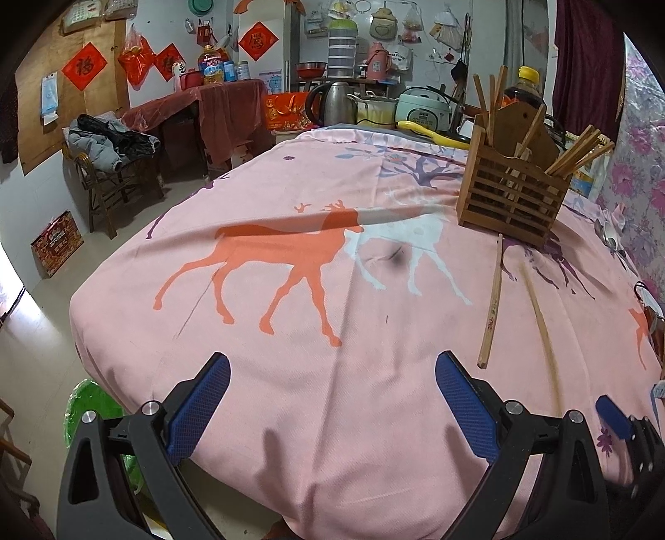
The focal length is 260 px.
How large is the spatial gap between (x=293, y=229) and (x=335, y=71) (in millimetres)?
2159

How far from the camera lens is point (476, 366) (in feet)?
0.543

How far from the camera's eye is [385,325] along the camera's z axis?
0.193 m

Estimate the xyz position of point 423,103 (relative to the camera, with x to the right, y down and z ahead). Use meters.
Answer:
(0.328, -0.658, 0.728)

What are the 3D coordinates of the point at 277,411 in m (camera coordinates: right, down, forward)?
(-0.034, 0.079, 0.140)

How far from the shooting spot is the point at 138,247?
0.245 m

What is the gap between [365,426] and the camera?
0.446 feet

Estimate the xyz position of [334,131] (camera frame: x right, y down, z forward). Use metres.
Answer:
(0.002, -0.412, 0.609)

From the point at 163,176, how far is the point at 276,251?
7.594 ft

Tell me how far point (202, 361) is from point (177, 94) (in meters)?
1.742

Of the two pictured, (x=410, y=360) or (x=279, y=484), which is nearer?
(x=279, y=484)

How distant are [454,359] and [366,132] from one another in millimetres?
648

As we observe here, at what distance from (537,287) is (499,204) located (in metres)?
0.121

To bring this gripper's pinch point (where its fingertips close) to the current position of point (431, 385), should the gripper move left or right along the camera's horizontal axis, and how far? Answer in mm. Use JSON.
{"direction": "right", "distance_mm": 67}

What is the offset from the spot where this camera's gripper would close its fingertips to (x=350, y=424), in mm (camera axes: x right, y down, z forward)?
(10, 50, 6)

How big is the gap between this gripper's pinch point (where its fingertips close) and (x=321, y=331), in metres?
0.058

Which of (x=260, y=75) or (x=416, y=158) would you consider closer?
(x=416, y=158)

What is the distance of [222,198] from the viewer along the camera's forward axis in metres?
0.340

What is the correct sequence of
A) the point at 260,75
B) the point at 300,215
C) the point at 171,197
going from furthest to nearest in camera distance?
1. the point at 260,75
2. the point at 171,197
3. the point at 300,215

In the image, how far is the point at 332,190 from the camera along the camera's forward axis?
361mm

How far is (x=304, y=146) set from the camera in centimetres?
54.7

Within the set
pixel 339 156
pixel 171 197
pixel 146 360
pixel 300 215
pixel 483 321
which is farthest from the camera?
pixel 171 197

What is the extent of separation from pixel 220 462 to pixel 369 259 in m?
0.213

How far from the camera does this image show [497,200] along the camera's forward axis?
273 millimetres

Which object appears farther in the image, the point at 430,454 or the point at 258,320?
the point at 258,320

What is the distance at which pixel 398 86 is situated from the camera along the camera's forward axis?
179.5 cm

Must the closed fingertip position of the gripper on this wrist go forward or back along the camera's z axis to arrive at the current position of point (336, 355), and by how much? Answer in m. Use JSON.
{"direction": "forward", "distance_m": 0.043}
